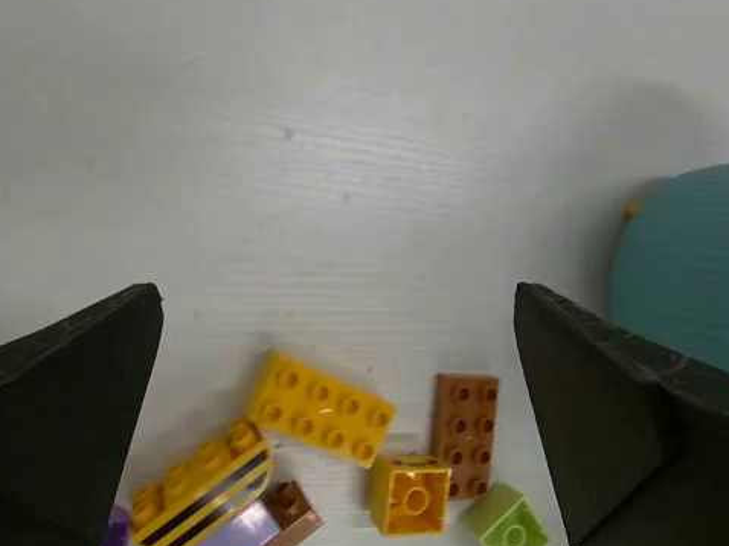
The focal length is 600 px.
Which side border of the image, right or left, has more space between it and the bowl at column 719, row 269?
Left

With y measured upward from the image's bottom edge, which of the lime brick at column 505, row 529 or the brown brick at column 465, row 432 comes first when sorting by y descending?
The brown brick

